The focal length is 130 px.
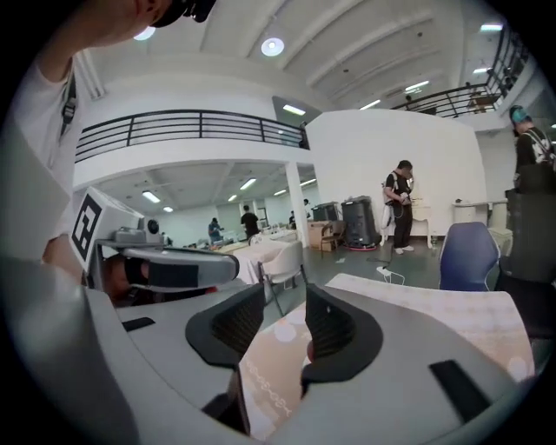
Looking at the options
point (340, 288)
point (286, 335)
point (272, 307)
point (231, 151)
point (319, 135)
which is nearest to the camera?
point (286, 335)

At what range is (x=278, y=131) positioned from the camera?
3087mm

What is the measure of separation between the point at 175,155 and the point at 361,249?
11.918ft

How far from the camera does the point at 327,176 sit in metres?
3.181

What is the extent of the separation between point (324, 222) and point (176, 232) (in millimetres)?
5190

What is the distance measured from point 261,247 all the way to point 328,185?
2.468 metres

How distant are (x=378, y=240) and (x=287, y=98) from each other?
4.642 metres

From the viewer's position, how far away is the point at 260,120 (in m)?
2.662

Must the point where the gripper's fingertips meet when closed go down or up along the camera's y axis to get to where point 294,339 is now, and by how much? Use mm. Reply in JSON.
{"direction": "down", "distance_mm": 254}

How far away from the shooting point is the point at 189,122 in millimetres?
1834

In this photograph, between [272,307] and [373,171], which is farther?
[373,171]

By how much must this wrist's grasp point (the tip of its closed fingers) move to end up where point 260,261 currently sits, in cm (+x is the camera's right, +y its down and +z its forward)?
(-20.8, 34.4, 114.8)

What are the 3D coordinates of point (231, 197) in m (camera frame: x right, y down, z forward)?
(-1.963, -0.905, 4.886)

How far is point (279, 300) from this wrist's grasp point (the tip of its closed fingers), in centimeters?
168.1

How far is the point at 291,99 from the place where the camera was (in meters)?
3.270

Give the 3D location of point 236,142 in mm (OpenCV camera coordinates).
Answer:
(-872, -1505, 2247)

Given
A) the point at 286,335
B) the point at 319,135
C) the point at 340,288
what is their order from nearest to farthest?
the point at 286,335 → the point at 340,288 → the point at 319,135

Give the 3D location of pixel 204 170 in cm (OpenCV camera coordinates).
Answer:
(-176.5, -114.6, 264.3)

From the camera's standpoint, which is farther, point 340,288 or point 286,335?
point 340,288

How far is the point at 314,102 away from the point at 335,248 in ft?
16.610

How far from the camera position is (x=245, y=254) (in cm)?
144.6

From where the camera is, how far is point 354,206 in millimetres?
2207

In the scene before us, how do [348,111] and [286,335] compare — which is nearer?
[286,335]

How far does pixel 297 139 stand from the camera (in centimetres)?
345.8

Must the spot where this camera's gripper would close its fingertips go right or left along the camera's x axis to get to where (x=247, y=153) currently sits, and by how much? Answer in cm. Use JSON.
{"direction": "left", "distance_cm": 68.0}

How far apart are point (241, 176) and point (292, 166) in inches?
61.15

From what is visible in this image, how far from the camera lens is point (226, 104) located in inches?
88.48
